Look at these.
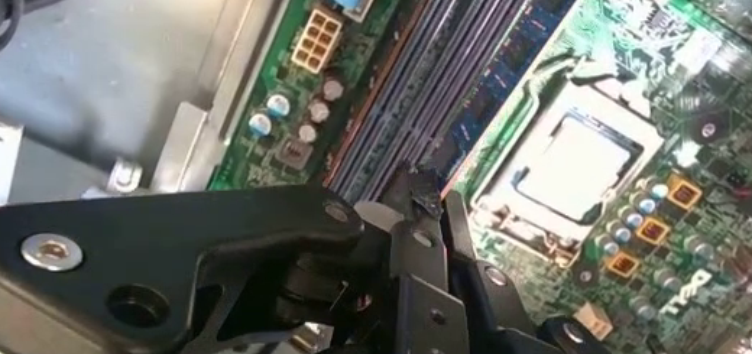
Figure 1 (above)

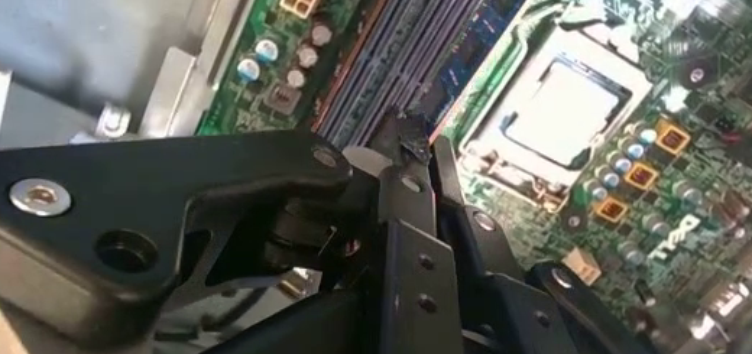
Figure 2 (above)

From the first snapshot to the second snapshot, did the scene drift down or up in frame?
up
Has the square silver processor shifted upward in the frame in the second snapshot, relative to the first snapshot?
yes
